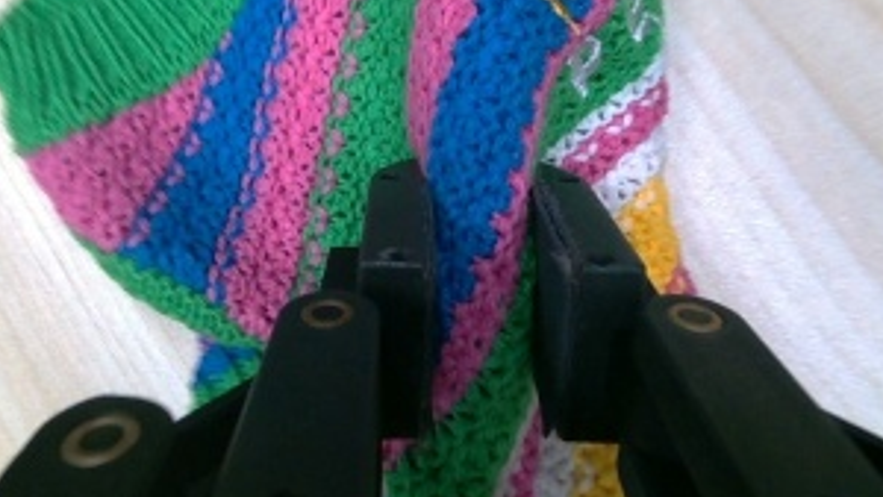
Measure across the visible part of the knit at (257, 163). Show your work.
True size ≈ 10.4 cm
Edges: (27, 163), (660, 163)
Size in the image = 660 - 27 = 633 px
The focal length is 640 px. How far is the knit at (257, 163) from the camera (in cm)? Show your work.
Depth = focal length · true size / size in the image = 640 · 10.4 / 633 = 10.5 cm
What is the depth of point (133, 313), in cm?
12.8
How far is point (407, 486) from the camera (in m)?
0.085
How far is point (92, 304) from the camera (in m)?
0.129
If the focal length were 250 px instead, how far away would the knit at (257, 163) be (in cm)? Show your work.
Depth = focal length · true size / size in the image = 250 · 10.4 / 633 = 4.1 cm
